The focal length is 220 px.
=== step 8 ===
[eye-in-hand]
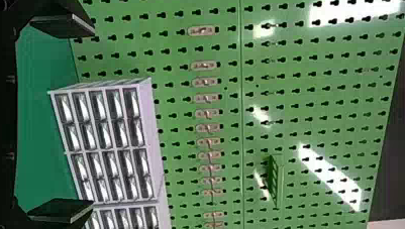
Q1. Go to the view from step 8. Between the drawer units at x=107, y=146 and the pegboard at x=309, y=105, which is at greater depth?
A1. The pegboard.

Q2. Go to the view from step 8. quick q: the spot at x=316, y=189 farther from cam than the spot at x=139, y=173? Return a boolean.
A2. true

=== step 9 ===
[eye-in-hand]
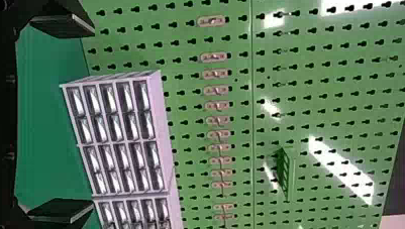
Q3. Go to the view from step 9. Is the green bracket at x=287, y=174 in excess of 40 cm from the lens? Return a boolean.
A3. true

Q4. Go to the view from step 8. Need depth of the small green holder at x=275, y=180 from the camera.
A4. Close to 72.3 cm.

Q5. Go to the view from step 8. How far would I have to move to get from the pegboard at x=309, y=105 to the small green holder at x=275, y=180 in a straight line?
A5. The distance is about 27.5 cm.

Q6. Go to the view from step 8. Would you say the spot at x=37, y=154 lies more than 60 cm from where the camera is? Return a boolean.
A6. false

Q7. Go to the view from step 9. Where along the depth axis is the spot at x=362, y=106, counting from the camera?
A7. Its depth is about 69.9 cm.

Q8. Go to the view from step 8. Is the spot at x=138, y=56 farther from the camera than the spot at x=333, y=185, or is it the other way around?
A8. The spot at x=333, y=185, by depth.

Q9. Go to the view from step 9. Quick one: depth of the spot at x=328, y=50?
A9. The spot at x=328, y=50 sits about 64.3 cm away.

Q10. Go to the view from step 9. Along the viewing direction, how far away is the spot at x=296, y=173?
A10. Somewhere near 77.6 cm.

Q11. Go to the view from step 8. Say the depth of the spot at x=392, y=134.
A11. About 83.3 cm.

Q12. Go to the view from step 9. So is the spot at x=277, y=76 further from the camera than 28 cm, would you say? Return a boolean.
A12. true

